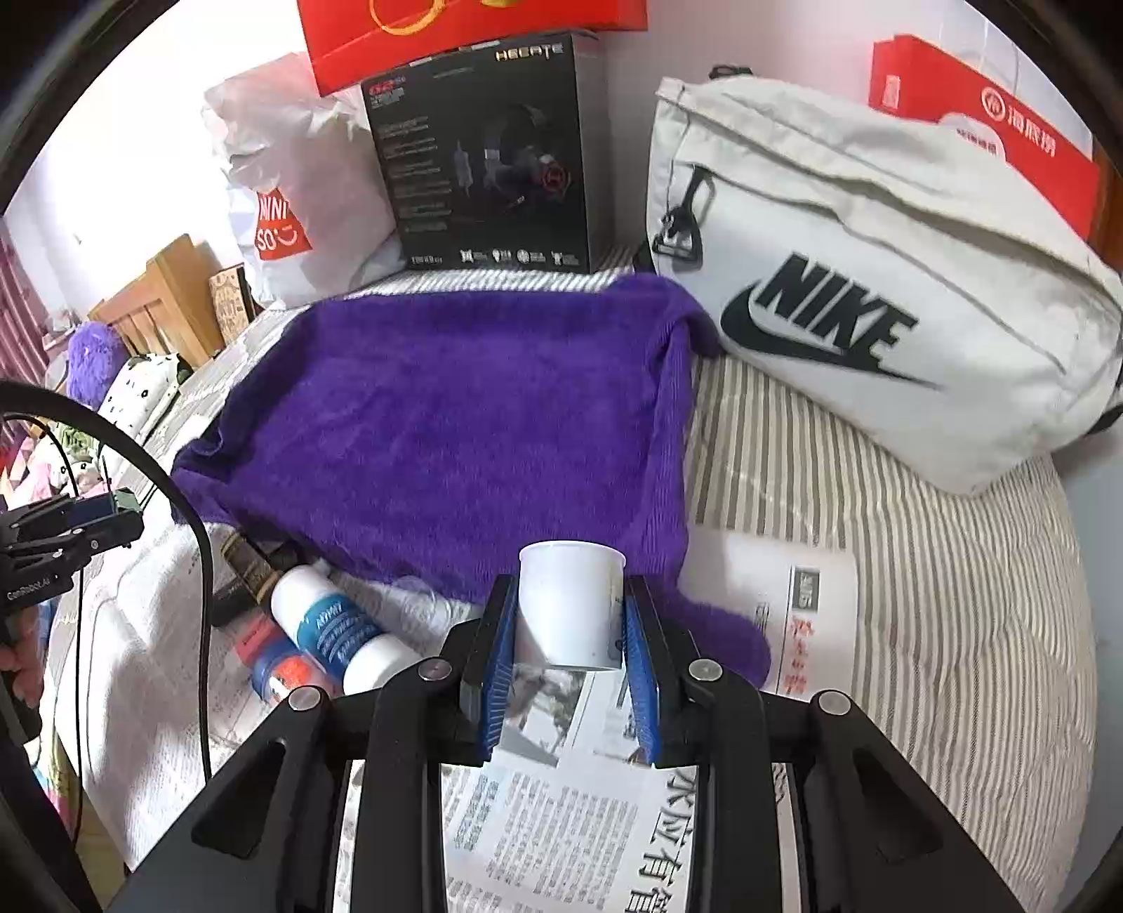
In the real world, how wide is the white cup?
26 millimeters
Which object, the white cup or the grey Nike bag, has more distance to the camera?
the grey Nike bag
